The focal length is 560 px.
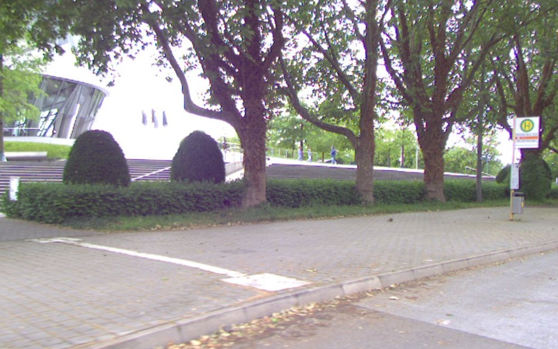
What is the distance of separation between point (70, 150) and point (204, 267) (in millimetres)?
9918

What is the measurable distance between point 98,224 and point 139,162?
19281 mm

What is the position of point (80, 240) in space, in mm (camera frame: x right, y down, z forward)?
(-3835, 1228, 10488)

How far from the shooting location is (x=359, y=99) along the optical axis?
24.1 m

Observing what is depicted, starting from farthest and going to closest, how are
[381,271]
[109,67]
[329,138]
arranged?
[329,138] → [109,67] → [381,271]

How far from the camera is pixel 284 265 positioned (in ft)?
27.9

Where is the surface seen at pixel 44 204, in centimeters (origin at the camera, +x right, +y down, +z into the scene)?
(-622, 75, 1430)

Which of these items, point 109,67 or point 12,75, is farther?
point 12,75

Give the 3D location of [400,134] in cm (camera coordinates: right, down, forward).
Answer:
(1557, -497, 7596)

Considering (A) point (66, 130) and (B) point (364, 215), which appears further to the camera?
(A) point (66, 130)

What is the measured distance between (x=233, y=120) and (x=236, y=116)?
0.17m

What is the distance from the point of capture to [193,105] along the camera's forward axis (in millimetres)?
18193

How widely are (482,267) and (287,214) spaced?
27.7ft

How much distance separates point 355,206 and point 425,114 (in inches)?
360

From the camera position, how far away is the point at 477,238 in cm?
1243

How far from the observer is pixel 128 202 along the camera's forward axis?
15.5 m

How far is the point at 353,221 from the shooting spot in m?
17.2

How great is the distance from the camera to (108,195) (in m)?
14.9

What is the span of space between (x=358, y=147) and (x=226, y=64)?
25.9 feet

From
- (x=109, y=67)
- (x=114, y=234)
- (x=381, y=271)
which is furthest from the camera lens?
(x=109, y=67)

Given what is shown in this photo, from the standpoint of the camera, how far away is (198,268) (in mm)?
7743

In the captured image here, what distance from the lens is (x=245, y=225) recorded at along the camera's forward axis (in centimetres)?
1477
